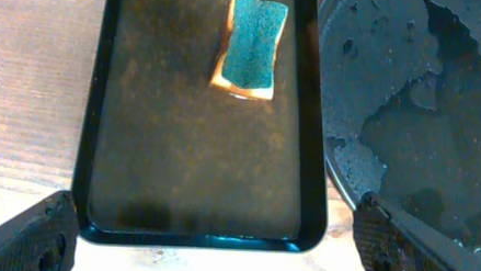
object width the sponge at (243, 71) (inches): 1.9
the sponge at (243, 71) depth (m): 0.307
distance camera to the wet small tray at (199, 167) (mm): 295
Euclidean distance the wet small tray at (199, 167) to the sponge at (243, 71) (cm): 8.8
